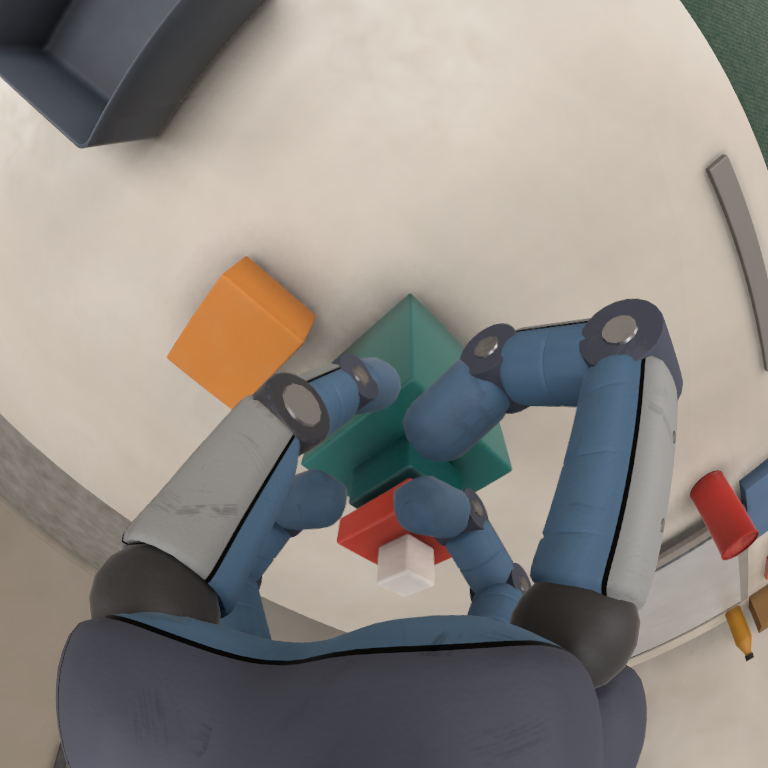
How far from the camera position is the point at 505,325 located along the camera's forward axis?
0.090 meters

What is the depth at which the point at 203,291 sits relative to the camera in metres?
0.321

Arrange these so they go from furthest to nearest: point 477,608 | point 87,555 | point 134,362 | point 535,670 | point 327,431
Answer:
point 87,555 → point 134,362 → point 477,608 → point 327,431 → point 535,670

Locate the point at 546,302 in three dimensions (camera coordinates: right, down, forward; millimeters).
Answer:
(140, -70, 311)

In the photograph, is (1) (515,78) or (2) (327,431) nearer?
(2) (327,431)

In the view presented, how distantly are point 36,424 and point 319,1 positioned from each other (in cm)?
65.9

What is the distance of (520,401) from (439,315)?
0.819 feet

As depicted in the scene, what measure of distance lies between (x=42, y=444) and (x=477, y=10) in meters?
0.785

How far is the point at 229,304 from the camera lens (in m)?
0.268

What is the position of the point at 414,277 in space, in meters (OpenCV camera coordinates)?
(0.025, -0.086, 0.308)

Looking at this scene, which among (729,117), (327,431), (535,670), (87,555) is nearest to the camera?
(535,670)

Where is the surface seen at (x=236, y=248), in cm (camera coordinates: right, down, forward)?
(-12.3, -11.3, 29.8)

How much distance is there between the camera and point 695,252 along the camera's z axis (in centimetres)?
26.7

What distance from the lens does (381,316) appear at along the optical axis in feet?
1.078

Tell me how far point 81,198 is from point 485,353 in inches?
15.63

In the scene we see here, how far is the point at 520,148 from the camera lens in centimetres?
24.3

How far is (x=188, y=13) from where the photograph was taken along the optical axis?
0.136 metres

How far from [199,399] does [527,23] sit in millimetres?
460

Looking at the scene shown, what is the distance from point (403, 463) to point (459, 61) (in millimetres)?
276

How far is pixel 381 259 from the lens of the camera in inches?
11.83

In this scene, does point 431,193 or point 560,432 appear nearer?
point 431,193

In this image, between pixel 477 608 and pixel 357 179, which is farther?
pixel 357 179

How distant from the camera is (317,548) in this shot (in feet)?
1.761
